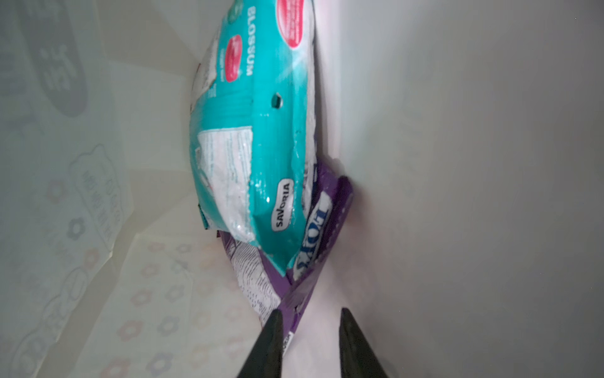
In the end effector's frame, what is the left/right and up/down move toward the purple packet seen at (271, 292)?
Left 21 millimeters; down 24 millimeters
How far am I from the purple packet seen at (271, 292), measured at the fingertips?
Approx. 47 millimeters
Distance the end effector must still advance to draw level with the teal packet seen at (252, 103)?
Approx. 36 millimeters
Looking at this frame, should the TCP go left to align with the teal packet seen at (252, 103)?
Yes
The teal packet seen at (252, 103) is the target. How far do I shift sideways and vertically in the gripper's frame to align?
Left 22 millimeters; up 80 millimeters
